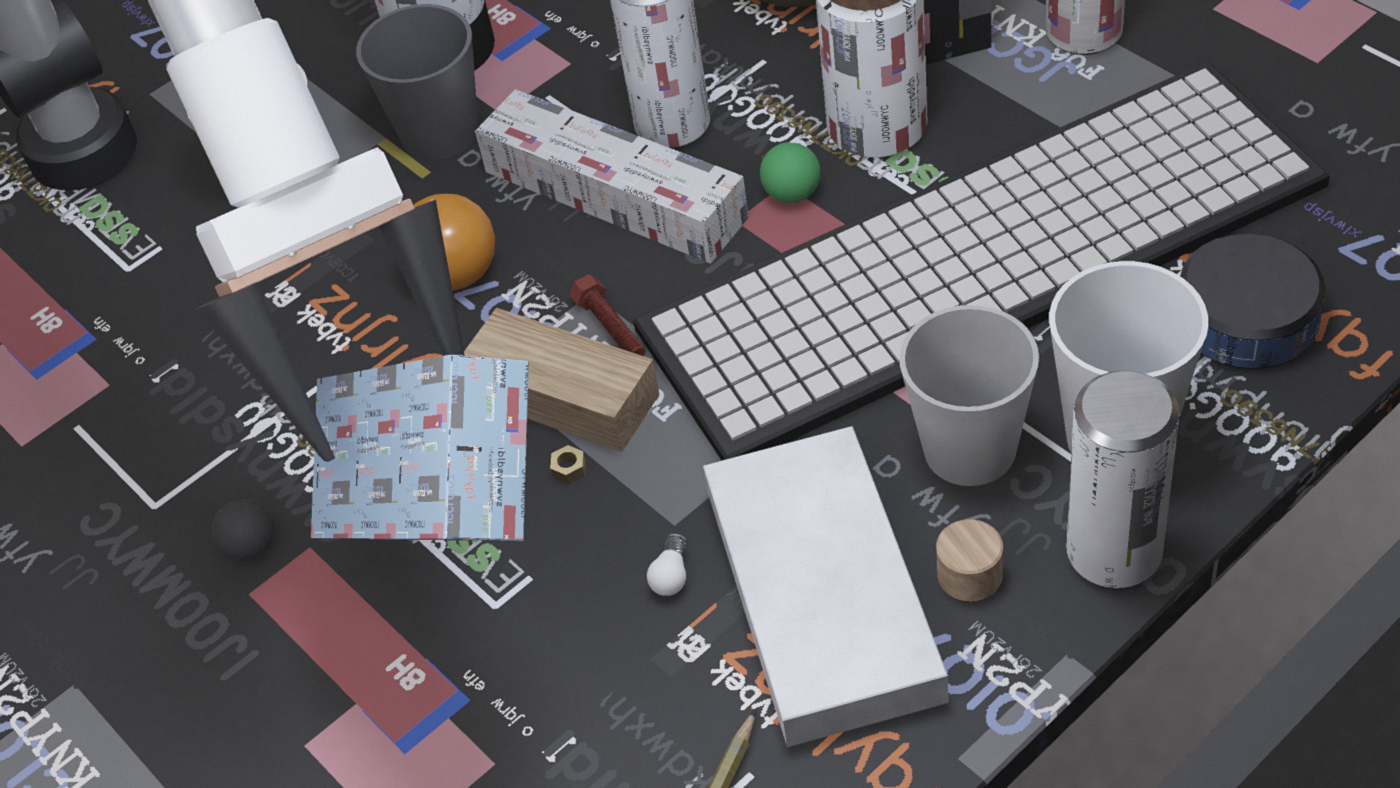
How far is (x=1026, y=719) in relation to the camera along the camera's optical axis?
1064mm

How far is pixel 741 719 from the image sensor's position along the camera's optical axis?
3.556 ft

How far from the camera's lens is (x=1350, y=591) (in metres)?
0.738

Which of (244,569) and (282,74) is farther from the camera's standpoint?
(244,569)

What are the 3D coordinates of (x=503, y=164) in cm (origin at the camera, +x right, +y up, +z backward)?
(-13.3, 15.6, -135.5)

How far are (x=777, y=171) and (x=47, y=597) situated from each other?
525mm

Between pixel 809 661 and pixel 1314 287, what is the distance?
0.387 meters

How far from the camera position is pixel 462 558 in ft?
3.846

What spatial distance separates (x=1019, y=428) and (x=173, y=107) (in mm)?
690

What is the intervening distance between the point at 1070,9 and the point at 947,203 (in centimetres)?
17.6

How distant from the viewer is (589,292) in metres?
1.274

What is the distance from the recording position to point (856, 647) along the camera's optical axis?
1069 mm

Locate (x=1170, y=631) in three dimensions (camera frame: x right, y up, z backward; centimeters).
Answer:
(46.0, -23.2, -195.1)

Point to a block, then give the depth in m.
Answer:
(573, 378), 1.205 m

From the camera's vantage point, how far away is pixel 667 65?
130.7 centimetres

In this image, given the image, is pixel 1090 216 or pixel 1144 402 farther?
pixel 1090 216

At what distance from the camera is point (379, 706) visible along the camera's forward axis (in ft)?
3.658

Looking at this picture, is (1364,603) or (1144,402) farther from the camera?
(1144,402)

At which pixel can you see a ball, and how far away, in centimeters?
(790,172), 129.4 centimeters
